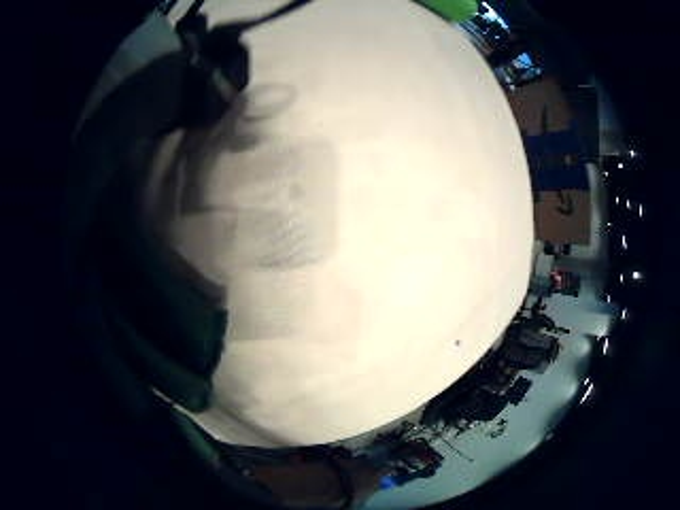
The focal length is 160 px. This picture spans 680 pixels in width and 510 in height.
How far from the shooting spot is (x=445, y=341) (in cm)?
8.7

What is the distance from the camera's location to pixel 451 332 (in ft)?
0.28

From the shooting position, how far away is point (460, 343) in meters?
0.10

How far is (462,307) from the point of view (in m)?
0.09

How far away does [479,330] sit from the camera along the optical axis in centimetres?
9.9
